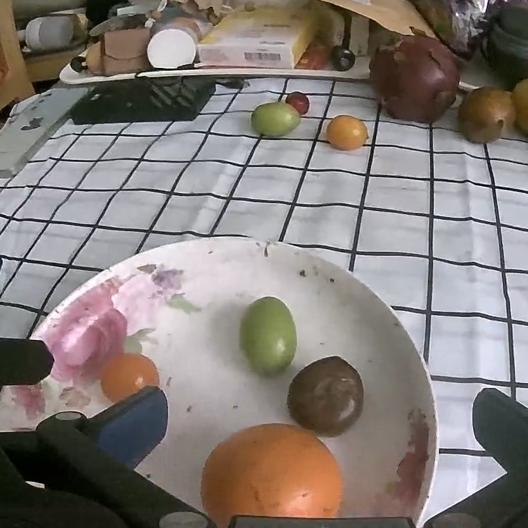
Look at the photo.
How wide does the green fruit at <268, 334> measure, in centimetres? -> Somewhere near 2.7cm.
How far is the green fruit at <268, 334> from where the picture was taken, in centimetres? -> Depth: 21.2cm.
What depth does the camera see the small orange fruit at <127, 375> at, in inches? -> I'd say 7.9in.
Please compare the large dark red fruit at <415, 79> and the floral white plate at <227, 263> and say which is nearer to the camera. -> The closer one is the floral white plate.
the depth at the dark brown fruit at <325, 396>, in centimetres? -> Looks like 19.3cm.
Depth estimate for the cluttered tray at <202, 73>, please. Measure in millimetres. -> About 427mm from the camera.
